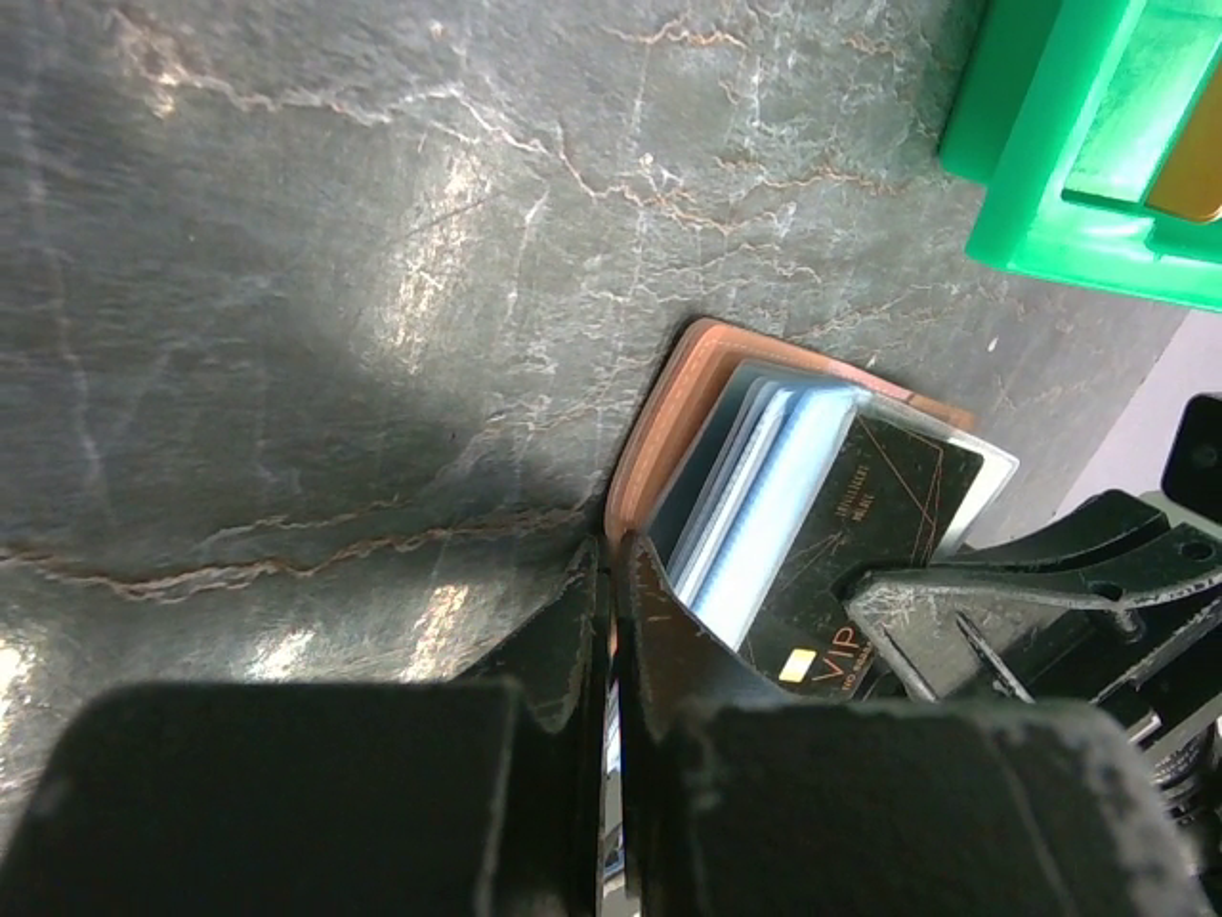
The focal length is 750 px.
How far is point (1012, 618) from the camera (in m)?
0.22
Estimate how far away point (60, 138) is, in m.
0.06
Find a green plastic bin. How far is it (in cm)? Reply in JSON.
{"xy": [1079, 90], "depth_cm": 12.3}
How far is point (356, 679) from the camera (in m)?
0.12
